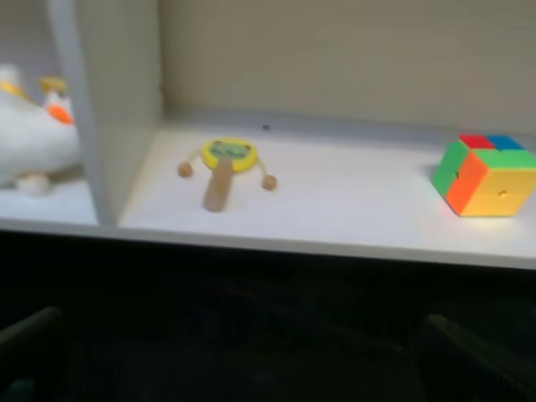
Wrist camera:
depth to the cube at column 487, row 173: 0.268 m
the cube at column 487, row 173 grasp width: 0.071 m
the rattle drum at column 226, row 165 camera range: 0.313 m
